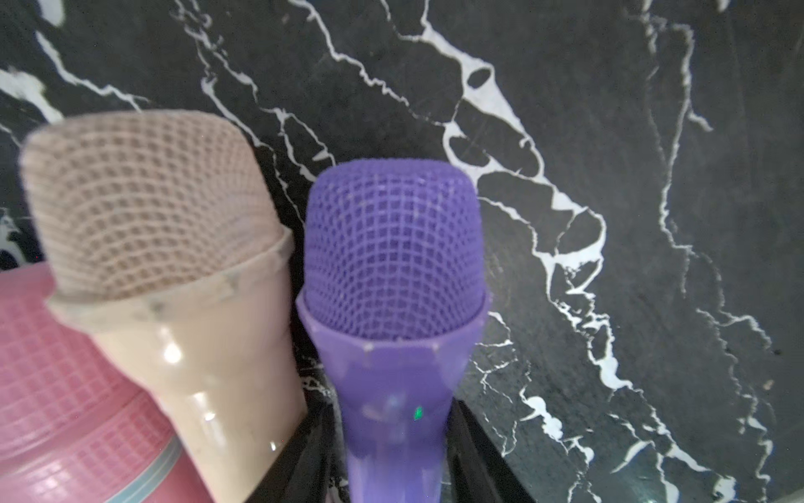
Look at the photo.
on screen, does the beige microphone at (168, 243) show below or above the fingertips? Above
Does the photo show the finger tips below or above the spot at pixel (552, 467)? Above
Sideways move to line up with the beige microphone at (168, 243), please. Left by 43 millimeters
